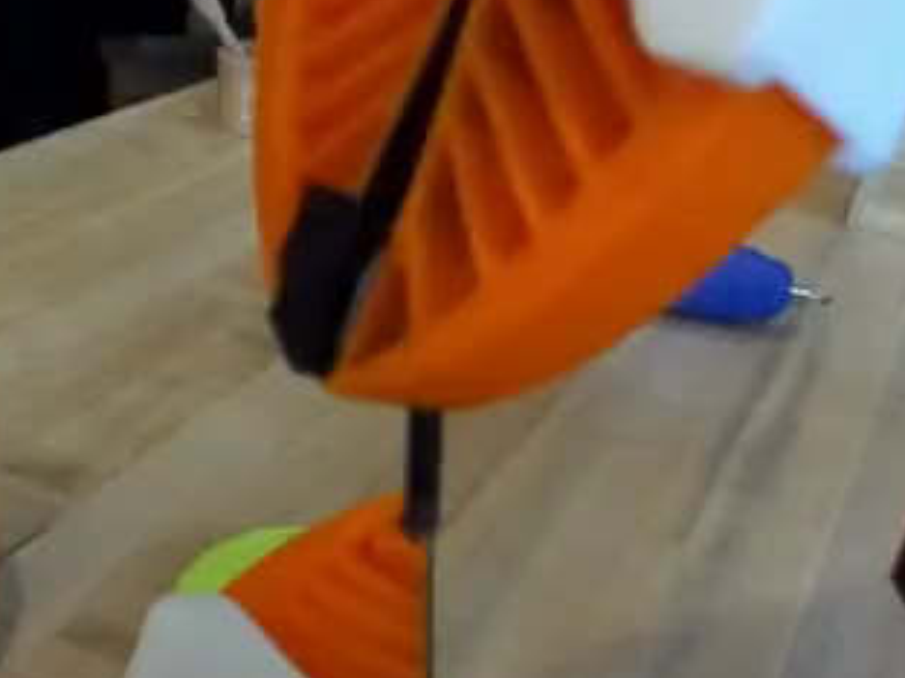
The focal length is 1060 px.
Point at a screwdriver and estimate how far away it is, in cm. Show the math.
Position in the image: (746, 291)
Edge pixels: (670, 311), (792, 273)
Size in pixels = sqrt((792 - 670)^2 + (311 - 273)^2) = 128 px
Real size: about 7.3 cm
Depth = focal length * real size / size in pixels = 1060 * 7.3 / 128 = 60.5 cm
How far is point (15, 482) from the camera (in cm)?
45.8
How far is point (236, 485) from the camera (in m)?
0.47
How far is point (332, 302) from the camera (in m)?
0.13
